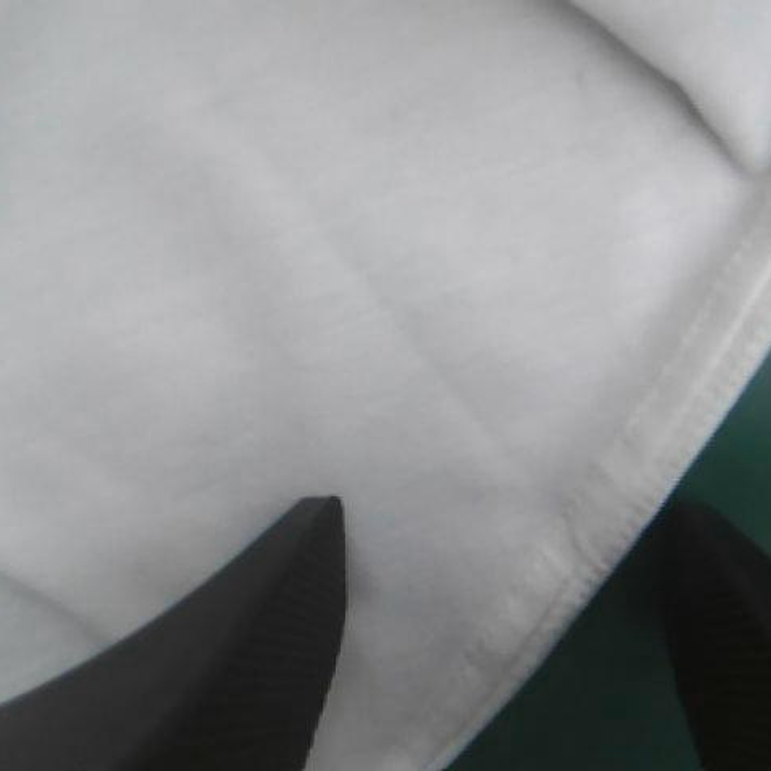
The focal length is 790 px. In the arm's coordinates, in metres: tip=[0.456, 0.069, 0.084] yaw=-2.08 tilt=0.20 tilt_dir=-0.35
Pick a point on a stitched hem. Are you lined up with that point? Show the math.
Stitched hem: pixel (691, 403)
Going straight down, the gripper lands at: (504, 557)
Offset right in the image ≈ 0.025 m
Offset up in the image ≈ 0.027 m
Image right, in the arm's axes = (cos(yaw), sin(yaw)) = (cos(-2.08), sin(-2.08)) = (-0.487, -0.873)
Image up, in the arm's axes = (-sin(yaw), cos(yaw)) = (0.873, -0.487)
Move = offset right × image right + offset up × image up = 0.025 × (-0.487, -0.873) + 0.027 × (0.873, -0.487) = (0.011, -0.035) m
Goal = tip + move = (0.456, 0.069) + (0.011, -0.035) = (0.467, 0.034) m
Distance to move = √(0.011² + (-0.035)²) = 0.037 m
Lined up (within 0.02 m)? 0.037 ≥ 0.02, so no
